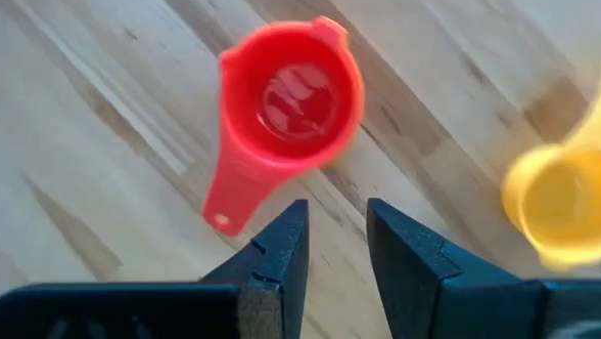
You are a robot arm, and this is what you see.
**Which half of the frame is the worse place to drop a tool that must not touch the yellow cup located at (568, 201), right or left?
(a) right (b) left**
a

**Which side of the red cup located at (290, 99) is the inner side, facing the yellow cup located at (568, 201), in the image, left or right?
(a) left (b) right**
b

